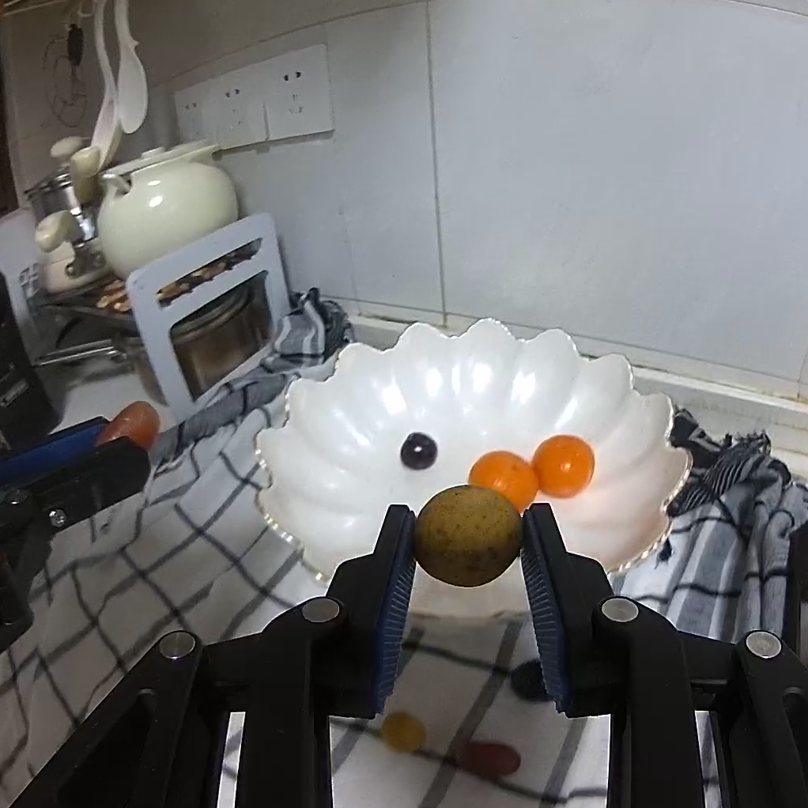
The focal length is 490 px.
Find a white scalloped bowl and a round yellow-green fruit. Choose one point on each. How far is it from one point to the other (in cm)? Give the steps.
White scalloped bowl: pixel (334, 413), depth ~ 37.4 cm
Round yellow-green fruit: pixel (466, 533), depth ~ 11.1 cm
Difference across the image ~ 10.6 cm
Depth difference = 37.4 - 11.1 = 26.3 cm
Distance = sqrt(difference across the image**2 + depth difference**2) = sqrt(10.6**2 + 26.3**2) = 28.4 cm
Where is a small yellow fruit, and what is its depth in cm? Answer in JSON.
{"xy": [402, 730], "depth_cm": 20.3}
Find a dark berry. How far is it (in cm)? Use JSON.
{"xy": [417, 450], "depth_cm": 36.1}
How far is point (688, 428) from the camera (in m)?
0.38
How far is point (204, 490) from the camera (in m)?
0.35
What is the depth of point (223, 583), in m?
0.28
